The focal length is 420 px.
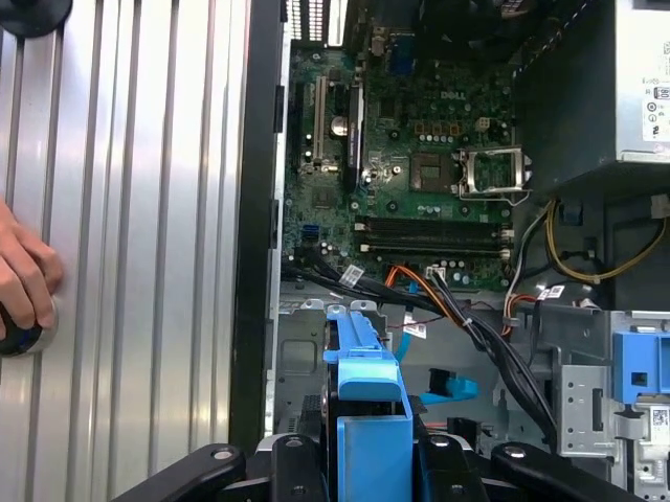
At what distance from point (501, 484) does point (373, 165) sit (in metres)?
0.35

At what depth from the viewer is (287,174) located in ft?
1.38

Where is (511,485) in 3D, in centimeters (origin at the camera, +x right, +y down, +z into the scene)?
(4.5, 5.8, 10.4)

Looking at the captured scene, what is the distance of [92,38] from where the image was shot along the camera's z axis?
1.447 ft

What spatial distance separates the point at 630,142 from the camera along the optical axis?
290 mm

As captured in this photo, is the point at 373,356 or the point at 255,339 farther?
the point at 255,339

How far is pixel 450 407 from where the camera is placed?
415mm

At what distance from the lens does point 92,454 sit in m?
0.41

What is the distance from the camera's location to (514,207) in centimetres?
43.8

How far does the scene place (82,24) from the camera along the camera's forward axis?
44.1 centimetres

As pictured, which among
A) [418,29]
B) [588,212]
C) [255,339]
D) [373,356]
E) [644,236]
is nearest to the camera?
[373,356]

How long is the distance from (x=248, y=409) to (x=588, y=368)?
0.22 metres

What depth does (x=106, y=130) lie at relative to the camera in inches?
17.13

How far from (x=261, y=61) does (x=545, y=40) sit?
0.28 meters

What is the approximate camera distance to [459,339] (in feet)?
1.39

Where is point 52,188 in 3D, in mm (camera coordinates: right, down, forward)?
(-291, -70, 428)

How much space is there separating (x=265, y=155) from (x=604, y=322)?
256mm

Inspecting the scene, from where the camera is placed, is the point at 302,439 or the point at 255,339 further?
the point at 255,339

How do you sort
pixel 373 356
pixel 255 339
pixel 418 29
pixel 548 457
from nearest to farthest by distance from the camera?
pixel 548 457 → pixel 373 356 → pixel 255 339 → pixel 418 29

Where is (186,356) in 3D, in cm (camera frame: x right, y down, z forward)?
(-14.9, 10.3, 42.3)

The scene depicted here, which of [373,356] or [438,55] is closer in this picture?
[373,356]

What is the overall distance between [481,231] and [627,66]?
17.8 cm

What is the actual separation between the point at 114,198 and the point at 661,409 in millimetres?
500
